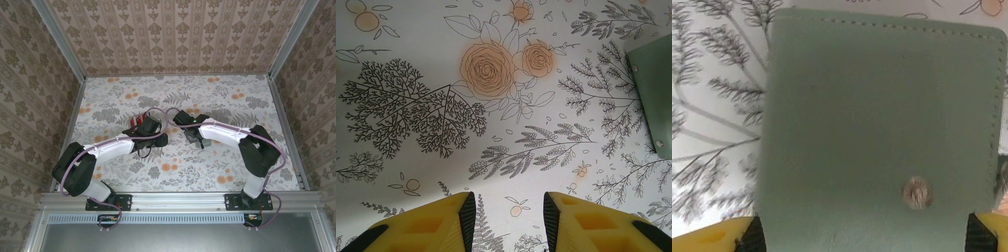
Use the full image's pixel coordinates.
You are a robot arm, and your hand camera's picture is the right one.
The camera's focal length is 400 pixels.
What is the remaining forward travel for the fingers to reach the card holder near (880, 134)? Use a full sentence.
Moving straight along its axis, the tool tip reaches the level of the card holder near (880, 134) after 3 centimeters.
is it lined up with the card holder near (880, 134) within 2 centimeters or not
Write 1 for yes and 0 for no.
1
